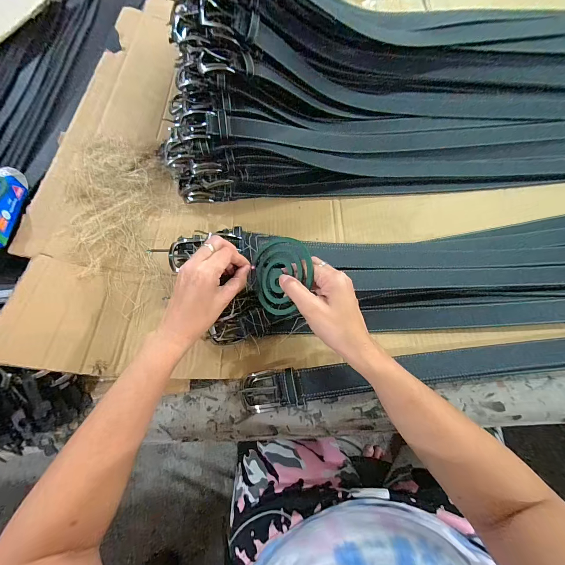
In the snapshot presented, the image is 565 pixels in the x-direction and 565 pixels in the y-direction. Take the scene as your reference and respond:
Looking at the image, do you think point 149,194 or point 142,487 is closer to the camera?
point 149,194

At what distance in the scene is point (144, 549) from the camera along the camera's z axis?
90.8cm

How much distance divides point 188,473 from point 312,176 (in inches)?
42.15

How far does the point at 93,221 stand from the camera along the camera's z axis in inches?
16.94

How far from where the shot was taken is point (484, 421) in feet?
1.123

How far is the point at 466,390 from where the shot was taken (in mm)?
355

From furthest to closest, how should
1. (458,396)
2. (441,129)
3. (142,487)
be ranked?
1. (142,487)
2. (441,129)
3. (458,396)

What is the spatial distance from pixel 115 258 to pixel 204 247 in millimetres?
190

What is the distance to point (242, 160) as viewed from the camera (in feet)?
1.462

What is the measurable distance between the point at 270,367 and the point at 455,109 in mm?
556

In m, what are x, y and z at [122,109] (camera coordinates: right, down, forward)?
(-0.313, -0.339, 0.543)

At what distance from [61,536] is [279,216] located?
0.453 meters

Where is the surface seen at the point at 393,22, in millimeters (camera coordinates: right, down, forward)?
(192, -450, 480)

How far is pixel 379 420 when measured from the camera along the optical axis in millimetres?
346

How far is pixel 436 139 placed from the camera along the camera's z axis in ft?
1.756

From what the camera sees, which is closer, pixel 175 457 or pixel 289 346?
pixel 289 346

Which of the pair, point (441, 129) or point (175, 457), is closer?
point (441, 129)

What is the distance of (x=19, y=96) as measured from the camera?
0.559m

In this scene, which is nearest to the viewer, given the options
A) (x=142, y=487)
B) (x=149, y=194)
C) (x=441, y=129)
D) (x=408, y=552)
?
(x=408, y=552)

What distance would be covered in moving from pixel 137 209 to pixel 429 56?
0.571 metres

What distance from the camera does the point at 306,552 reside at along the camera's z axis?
29.7 centimetres

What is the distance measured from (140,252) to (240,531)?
0.430 m

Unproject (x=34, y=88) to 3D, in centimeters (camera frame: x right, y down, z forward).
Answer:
(-51.3, -40.2, 57.5)
